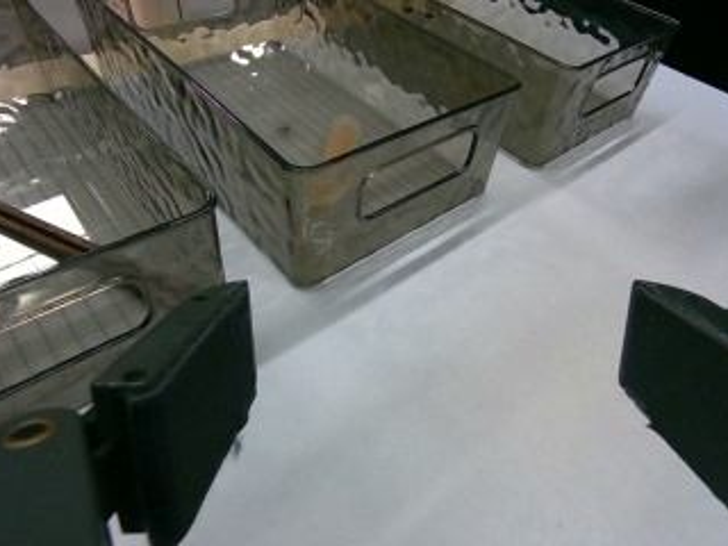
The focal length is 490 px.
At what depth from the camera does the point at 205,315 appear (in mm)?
83

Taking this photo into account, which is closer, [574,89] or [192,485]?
[192,485]

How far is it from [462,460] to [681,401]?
133 mm

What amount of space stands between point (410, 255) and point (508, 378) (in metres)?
0.089

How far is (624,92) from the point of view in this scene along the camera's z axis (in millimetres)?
364

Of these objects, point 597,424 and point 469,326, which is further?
point 469,326

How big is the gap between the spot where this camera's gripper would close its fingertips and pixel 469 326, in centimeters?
14.2

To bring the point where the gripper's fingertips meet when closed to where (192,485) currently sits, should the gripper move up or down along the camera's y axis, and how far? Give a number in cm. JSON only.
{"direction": "down", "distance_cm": 2.4}

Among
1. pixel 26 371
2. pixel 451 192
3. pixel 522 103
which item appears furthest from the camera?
pixel 522 103

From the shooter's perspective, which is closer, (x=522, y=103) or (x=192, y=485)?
(x=192, y=485)

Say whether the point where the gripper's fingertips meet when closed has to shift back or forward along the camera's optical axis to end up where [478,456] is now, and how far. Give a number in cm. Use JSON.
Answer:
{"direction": "forward", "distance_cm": 9.0}

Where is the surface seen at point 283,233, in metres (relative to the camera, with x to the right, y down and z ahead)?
(-0.038, -0.019, 0.237)

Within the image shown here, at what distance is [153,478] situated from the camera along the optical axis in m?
0.065

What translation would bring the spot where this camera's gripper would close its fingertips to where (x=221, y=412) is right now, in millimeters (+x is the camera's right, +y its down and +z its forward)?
(-42, 16, -29)

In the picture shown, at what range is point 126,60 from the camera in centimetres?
30.7

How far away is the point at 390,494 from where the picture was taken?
190 mm

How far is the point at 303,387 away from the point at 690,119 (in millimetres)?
418

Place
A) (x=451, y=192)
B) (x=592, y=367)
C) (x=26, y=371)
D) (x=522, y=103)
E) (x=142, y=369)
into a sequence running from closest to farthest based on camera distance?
(x=142, y=369) → (x=26, y=371) → (x=592, y=367) → (x=451, y=192) → (x=522, y=103)

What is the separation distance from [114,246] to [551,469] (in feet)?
0.611

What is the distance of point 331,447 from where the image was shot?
0.202 metres

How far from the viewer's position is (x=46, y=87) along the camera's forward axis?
1.159 feet

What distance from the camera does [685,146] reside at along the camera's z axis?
1.263 ft

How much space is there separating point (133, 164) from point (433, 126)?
153 mm

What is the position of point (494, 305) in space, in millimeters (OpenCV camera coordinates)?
(70, 18, 258)

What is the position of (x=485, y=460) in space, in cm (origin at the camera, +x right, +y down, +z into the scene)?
(5.1, 7.8, 20.1)

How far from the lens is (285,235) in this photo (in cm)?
23.6

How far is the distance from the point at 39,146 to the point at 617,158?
0.400 m
